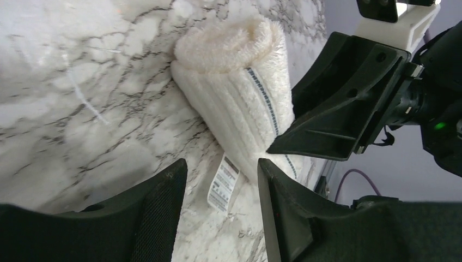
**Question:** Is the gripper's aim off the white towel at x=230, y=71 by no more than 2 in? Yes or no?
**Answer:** Yes.

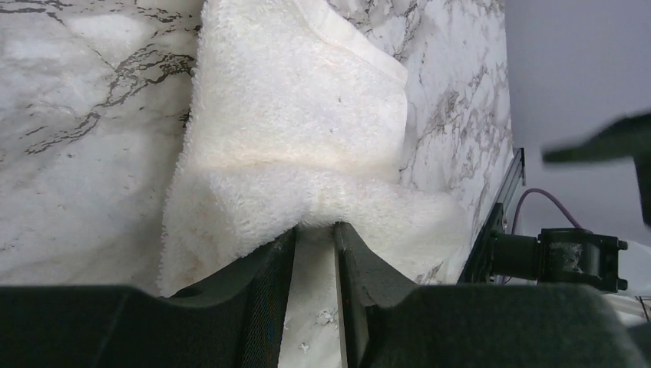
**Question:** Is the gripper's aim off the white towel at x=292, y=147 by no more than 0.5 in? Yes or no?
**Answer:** No.

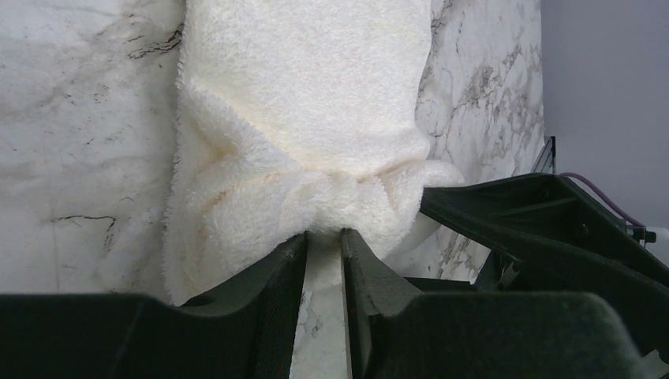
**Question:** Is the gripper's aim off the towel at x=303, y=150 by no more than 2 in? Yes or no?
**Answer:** Yes.

